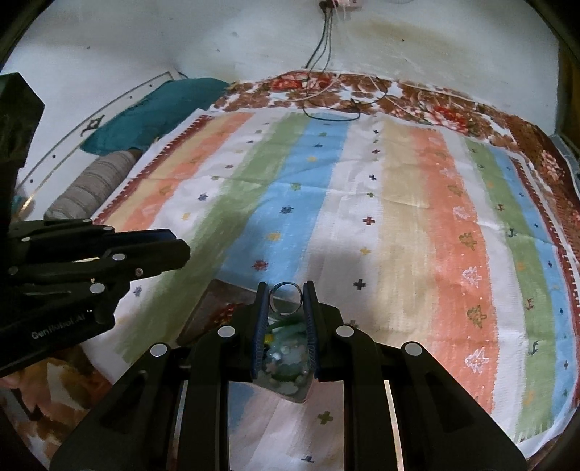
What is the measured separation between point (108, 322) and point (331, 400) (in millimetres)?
222

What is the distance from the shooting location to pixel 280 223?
0.371m

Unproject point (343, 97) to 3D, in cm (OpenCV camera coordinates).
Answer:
(20.4, -53.1, 71.3)

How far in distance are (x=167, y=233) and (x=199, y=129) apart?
28.79 inches

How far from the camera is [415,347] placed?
2.56 inches

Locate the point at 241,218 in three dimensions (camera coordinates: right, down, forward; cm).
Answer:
(-8.4, -3.2, 38.8)

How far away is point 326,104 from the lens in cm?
70.1

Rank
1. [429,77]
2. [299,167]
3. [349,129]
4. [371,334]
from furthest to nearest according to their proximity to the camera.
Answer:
[429,77] > [349,129] > [299,167] > [371,334]

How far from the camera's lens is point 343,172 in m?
0.431

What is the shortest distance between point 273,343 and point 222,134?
2.064ft

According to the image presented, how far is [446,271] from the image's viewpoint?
0.892 feet

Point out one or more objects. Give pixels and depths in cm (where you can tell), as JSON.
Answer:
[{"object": "teal cushion", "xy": [152, 112], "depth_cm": 66.6}, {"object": "striped bolster", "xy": [87, 188]}, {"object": "thin silver ring", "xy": [286, 298]}]

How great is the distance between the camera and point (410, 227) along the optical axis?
32.7cm

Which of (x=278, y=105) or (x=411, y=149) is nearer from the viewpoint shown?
(x=411, y=149)

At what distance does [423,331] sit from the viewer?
0.224m

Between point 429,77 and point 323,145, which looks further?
point 429,77

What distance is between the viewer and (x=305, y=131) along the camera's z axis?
1.885ft

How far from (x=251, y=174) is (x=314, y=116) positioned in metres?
0.341
